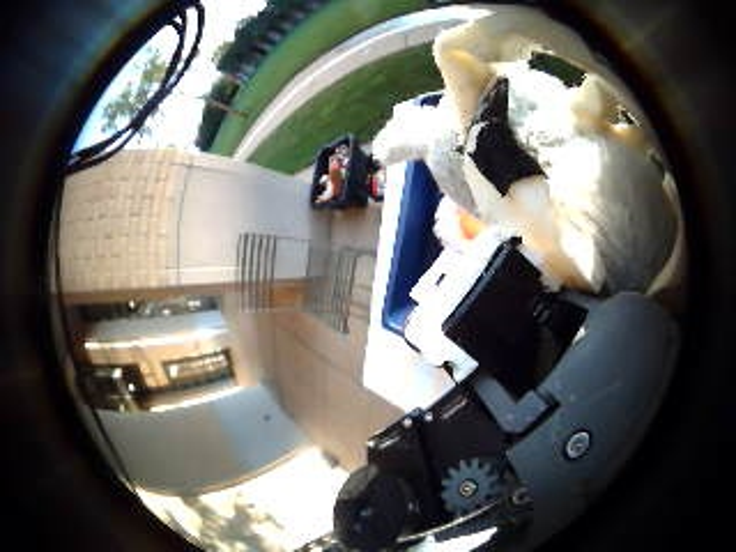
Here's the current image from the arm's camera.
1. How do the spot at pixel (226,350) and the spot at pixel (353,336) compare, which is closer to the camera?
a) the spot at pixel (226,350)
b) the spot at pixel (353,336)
b
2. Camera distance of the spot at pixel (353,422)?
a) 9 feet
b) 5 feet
b
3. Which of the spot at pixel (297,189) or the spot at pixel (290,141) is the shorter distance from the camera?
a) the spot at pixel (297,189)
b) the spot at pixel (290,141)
a
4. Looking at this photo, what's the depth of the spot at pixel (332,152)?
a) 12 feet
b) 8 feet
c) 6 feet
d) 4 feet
d
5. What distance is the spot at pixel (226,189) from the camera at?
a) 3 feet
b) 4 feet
a
